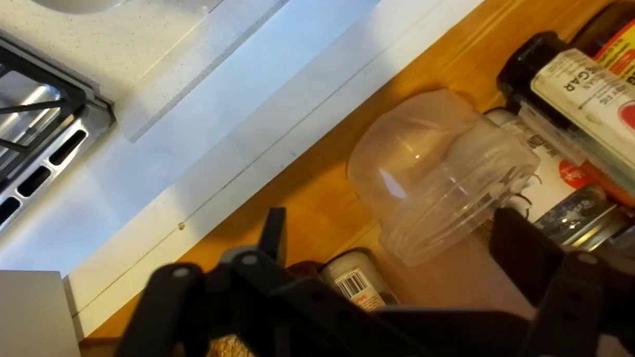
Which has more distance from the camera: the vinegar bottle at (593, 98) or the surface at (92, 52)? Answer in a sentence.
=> Of the surface at (92, 52) and the vinegar bottle at (593, 98), the camera is farther from the surface at (92, 52).
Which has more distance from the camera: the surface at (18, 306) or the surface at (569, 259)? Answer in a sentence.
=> Of the surface at (569, 259) and the surface at (18, 306), the camera is farther from the surface at (18, 306).
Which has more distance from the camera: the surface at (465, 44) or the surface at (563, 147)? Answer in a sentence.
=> Of the surface at (563, 147) and the surface at (465, 44), the camera is farther from the surface at (563, 147).
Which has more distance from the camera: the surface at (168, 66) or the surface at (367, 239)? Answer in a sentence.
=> Of the surface at (367, 239) and the surface at (168, 66), the camera is farther from the surface at (168, 66).
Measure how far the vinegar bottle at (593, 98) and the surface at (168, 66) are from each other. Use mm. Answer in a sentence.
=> The vector from the vinegar bottle at (593, 98) to the surface at (168, 66) has a length of 709 mm.
